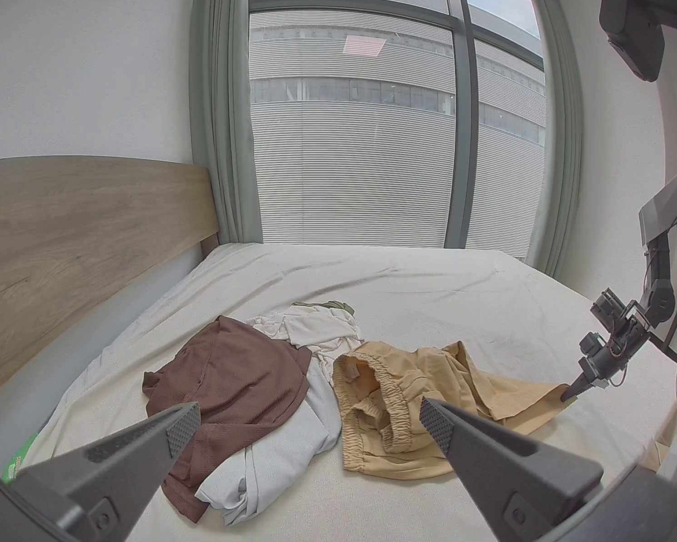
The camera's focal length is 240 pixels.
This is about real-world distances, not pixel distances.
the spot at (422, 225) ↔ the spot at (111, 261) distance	171.9 cm
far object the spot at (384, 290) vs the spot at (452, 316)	the spot at (384, 290)
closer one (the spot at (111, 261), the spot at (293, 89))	the spot at (111, 261)
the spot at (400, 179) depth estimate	151.9 cm
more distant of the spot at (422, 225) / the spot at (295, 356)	the spot at (422, 225)
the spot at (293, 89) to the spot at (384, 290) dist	132.8 cm
